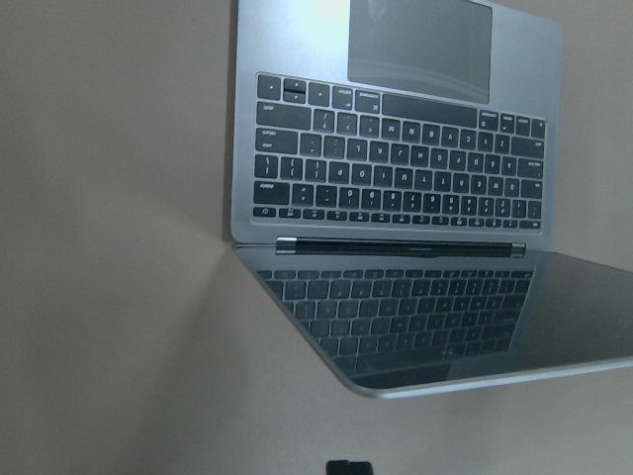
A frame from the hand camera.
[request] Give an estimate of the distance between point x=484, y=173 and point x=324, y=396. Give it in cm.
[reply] roughly 22.6 cm
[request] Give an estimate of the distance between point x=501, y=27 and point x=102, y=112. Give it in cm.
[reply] roughly 33.6 cm
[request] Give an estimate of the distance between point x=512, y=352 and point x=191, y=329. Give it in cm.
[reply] roughly 21.4 cm
